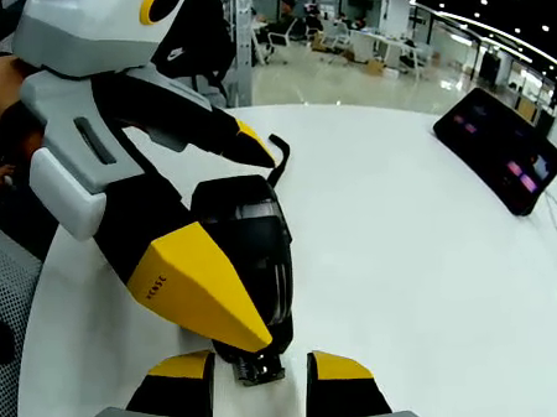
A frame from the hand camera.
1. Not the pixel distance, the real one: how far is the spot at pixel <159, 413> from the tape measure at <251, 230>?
7.9 cm
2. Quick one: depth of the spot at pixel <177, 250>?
7.1 cm
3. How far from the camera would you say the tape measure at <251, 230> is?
10.9 cm
